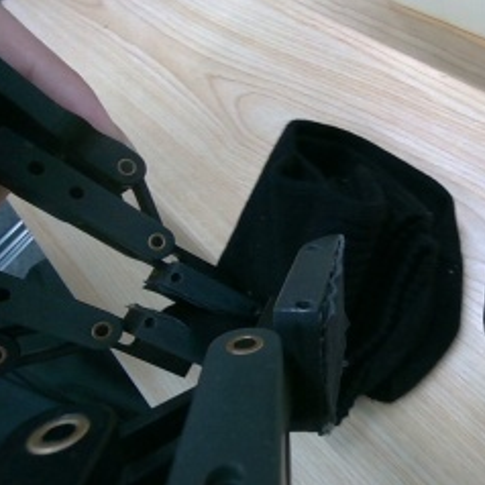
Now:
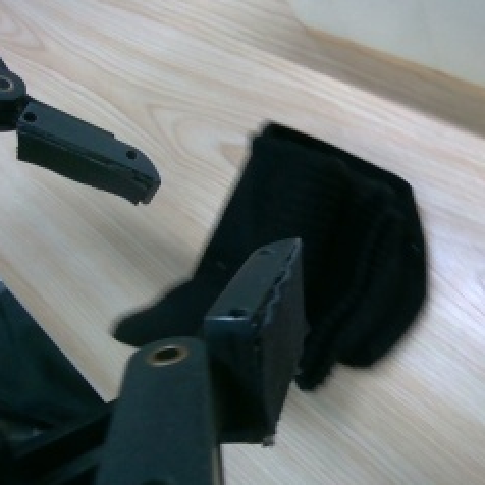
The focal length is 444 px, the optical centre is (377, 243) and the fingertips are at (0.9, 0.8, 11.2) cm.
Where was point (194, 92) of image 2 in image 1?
[260, 65]
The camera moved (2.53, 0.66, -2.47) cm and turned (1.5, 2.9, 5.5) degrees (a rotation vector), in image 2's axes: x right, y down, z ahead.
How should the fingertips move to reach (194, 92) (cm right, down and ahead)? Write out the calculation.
Same point in image 1: (260, 65)
Lens distortion: small
With the camera's turn undone = (260, 65) rotated by (-1.5, -2.9, -5.5) degrees = (221, 89)
Shift in x = 221 - 194 = 27 px
Pixels from centre = 221 - 377 = -156 px
Depth = (focal length × move right - pixels from centre × move ahead) / shift = (444 × 2.53 - (-156) × (-2.47)) / 27 = (1123.32 - 385.32) / 27 = 738 / 27 = 27.3 cm
Right of the camera = (x - centre x) × depth / focal length = (194 - 377) × 27.3 / 444 = -11.3 cm
Down from the camera = (y - centre y) × depth / focal length = (92 - 243) × 27.3 / 444 = -9.3 cm
From the fingertips = (right, down, depth) - fingertips = (-11.3, -9.3, 27.3) - (0.9, 0.8, 11.2) = (-12.2, -10.1, 16.1) cm
Between the fingers? no
